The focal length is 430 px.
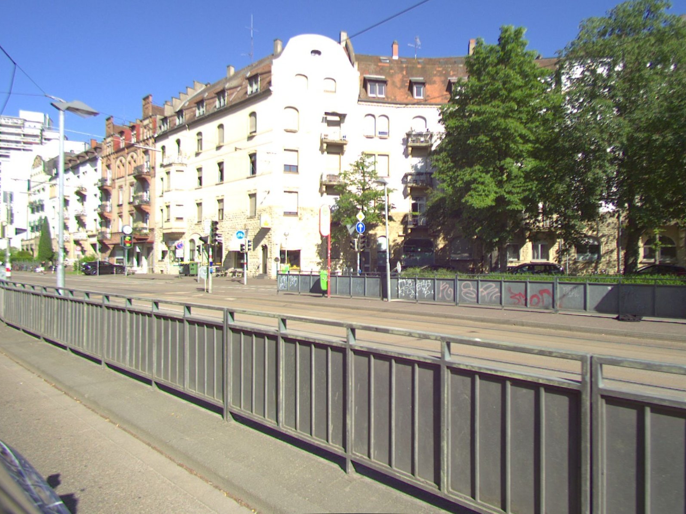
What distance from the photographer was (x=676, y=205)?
19.1m

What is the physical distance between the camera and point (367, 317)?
11919 mm

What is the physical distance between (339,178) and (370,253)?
265 inches

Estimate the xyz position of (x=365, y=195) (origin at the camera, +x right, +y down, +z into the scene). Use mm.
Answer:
(1594, -4341, 30814)

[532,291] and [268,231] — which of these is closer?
[532,291]

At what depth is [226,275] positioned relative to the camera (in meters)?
39.2

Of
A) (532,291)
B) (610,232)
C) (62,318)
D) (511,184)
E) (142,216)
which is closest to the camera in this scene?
(62,318)

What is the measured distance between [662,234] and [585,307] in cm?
2875

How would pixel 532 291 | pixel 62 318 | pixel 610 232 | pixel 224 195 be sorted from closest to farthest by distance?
pixel 62 318 → pixel 532 291 → pixel 610 232 → pixel 224 195

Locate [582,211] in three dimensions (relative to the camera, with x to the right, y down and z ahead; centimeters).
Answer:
(1138, -210, 1996)

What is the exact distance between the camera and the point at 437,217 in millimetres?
31781

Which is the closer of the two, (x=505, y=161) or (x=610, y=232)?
(x=505, y=161)

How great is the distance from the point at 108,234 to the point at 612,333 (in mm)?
61709

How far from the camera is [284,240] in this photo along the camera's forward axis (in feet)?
115

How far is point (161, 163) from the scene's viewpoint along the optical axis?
48732mm

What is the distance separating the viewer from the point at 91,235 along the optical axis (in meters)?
62.9

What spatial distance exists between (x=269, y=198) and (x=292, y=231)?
3.26m

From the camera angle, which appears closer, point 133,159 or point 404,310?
point 404,310

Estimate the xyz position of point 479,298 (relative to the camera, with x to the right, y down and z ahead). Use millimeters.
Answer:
(3953, 1171, 12260)

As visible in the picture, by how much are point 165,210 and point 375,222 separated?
907 inches

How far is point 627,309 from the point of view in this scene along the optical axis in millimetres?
9774

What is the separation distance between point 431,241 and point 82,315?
33.2 meters

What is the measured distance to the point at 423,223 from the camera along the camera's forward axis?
37.6 metres
